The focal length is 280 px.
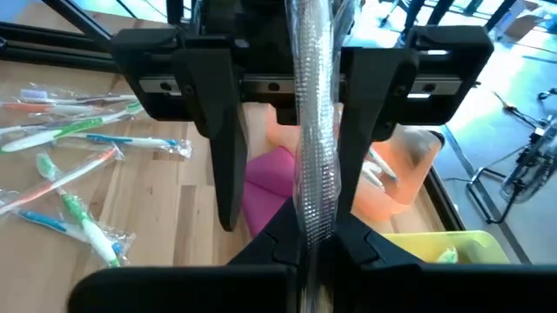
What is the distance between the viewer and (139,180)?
0.374 metres

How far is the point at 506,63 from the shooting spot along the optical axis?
323.8 centimetres

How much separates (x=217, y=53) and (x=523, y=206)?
234.7 cm

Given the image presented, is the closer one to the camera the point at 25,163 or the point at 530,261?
the point at 25,163

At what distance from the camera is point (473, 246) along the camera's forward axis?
394 millimetres

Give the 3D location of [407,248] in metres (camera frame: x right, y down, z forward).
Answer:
(0.163, 0.122, 0.369)

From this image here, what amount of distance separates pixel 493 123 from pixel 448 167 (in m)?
0.899

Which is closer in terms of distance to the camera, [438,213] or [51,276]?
[51,276]

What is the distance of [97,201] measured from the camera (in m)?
0.343

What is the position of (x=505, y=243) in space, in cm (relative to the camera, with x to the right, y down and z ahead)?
(126.0, 49.9, 158.6)

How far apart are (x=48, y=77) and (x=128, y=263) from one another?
1.118ft

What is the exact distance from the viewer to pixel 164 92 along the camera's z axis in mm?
156

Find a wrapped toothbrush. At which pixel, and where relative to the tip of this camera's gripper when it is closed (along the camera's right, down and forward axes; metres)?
(315, 130), offset (-0.002, -0.026, -0.028)

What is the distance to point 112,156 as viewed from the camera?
385mm

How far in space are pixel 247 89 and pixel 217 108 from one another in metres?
0.036

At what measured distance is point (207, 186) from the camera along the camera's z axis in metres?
0.394

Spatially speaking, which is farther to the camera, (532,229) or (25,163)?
(532,229)

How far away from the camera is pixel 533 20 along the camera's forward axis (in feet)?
11.177
